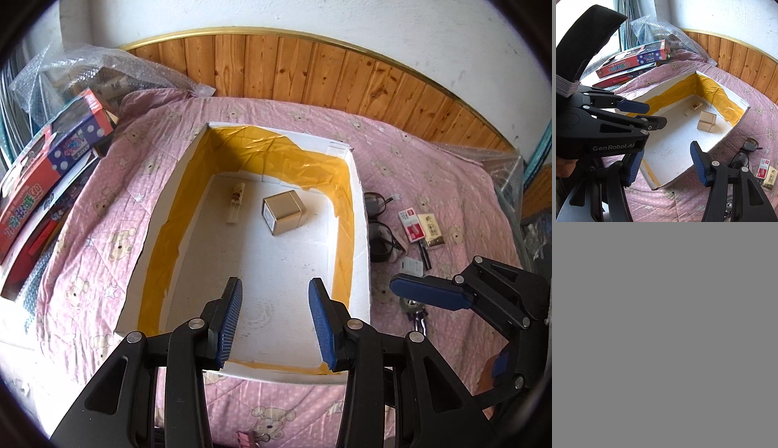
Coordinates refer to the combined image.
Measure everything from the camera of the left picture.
> How far is the point at (216, 107) from where the picture was taken? Use mm.
511
> How far would I have to move to get from the bed at (431, 166) to the container at (360, 221) in a straight line? Use mm.
524
> Depth reading at the point at (114, 229)? Use mm.
305
